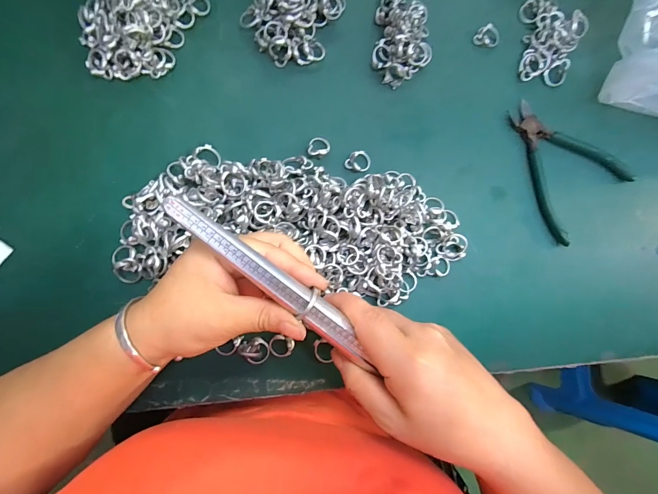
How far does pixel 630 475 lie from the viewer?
119.0 cm

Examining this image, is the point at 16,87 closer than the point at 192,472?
No

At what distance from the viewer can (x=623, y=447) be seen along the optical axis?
1.185m

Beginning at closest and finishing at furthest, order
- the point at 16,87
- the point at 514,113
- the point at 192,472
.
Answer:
the point at 192,472 → the point at 16,87 → the point at 514,113

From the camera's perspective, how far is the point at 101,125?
280mm

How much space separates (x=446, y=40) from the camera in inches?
13.46

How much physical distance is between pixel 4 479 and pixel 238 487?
5.47 inches

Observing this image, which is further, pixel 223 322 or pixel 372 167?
pixel 372 167

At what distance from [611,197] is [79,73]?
21.77 inches

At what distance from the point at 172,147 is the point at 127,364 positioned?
18.5cm

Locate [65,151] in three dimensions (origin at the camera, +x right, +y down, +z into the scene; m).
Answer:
(-0.225, -0.082, 0.274)

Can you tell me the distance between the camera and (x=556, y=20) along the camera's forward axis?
34.6cm

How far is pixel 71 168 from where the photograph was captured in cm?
27.3

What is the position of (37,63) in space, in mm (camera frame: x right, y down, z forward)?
(-250, -158, 275)

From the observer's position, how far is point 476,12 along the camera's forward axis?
351mm

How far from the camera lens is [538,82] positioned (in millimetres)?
350

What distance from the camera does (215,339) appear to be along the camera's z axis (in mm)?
193

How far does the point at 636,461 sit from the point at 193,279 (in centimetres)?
174.1

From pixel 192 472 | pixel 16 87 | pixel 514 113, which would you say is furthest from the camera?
pixel 514 113

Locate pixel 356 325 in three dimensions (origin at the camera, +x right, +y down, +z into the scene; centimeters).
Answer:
(1.7, 4.9, 20.0)

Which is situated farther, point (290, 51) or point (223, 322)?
point (290, 51)

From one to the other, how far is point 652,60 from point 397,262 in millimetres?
312

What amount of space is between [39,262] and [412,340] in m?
0.308
